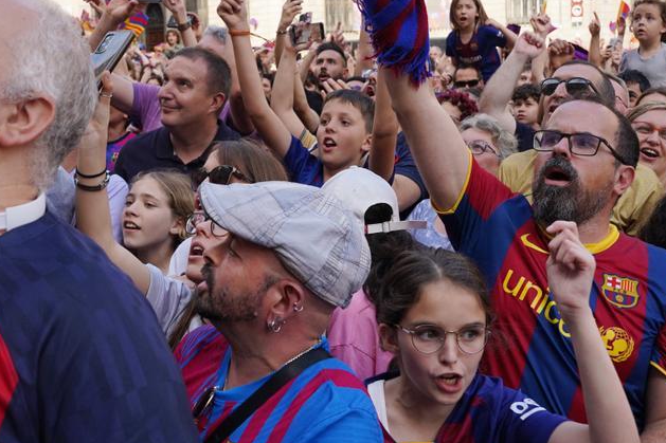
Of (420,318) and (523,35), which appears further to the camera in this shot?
(523,35)

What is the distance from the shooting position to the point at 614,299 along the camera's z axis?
2.90 meters

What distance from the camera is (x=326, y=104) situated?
15.5ft

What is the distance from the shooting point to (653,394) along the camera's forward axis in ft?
9.43

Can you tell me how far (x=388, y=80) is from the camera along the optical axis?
3038mm

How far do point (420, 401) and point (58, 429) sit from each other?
1.40 metres

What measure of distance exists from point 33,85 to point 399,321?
4.57ft

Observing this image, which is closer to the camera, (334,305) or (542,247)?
(334,305)

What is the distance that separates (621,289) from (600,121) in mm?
644

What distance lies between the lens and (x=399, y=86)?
3.02 metres

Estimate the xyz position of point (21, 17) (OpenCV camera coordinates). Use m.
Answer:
(-0.55, -0.36, 1.53)

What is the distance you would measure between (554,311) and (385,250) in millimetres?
587

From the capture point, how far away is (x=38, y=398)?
4.43 ft

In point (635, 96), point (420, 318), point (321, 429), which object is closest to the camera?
point (321, 429)

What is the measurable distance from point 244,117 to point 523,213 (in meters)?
2.95

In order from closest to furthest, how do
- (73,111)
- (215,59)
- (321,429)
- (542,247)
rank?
(73,111)
(321,429)
(542,247)
(215,59)

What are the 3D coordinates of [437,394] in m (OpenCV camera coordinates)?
(0.27, 0.45, 2.49)

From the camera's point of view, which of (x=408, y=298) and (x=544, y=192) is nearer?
(x=408, y=298)

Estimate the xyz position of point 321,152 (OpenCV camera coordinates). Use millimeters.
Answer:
(-63, -355, 4678)

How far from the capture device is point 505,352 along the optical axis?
2.95 meters

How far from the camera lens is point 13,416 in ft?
4.40

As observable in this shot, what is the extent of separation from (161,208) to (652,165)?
8.35ft

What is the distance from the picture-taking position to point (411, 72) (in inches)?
118
